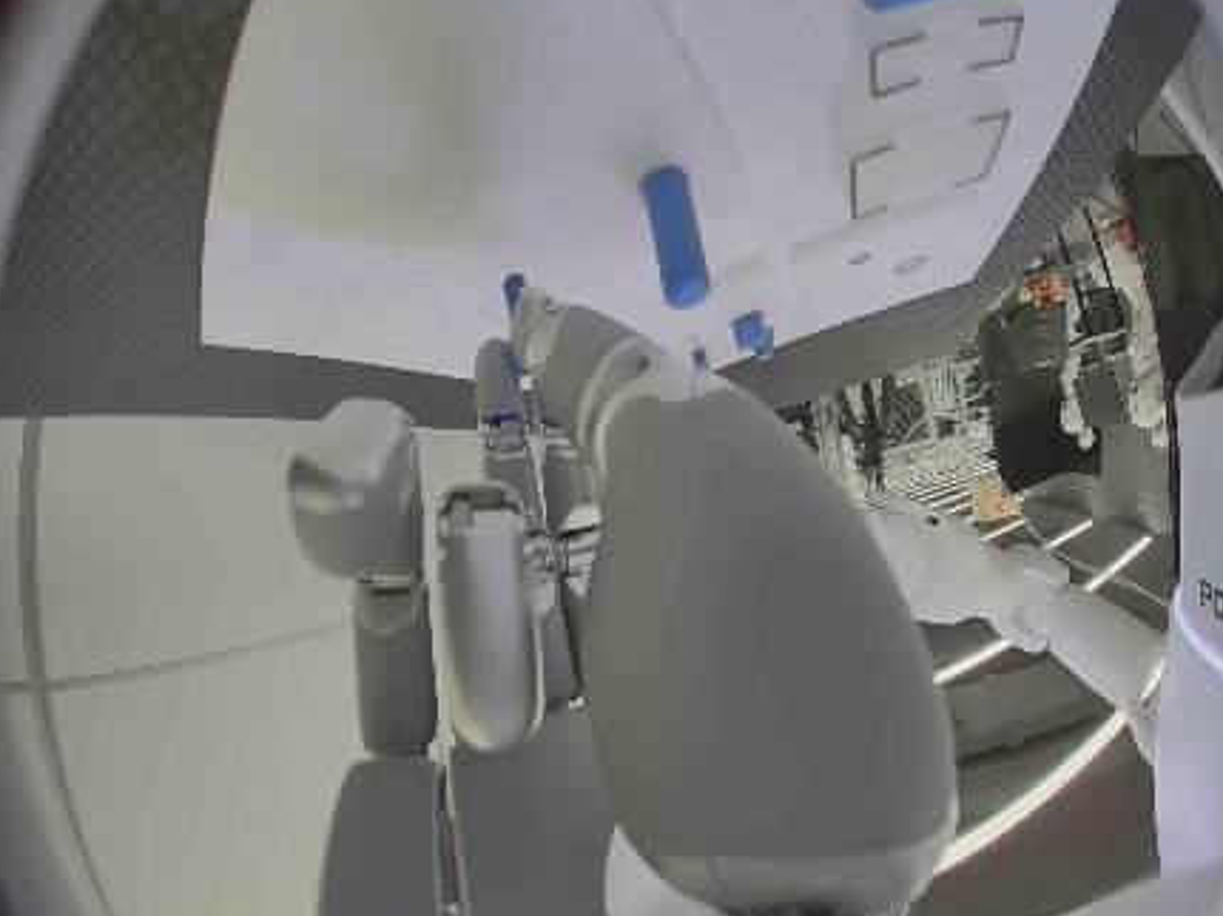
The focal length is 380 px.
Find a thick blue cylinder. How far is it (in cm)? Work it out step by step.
Position in the image: (666, 197)
Edges: (661, 170), (690, 306)
Span in the image = √((690 - 661)² + (306 - 170)²) = 139 px
Actual span ≈ 4.3 cm
Distance from the camera = focal length × actual span / span in the image = 380 × 4.3 / 139 = 11.8 cm
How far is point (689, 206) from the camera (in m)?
0.12
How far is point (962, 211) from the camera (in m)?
0.16
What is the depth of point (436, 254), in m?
0.14
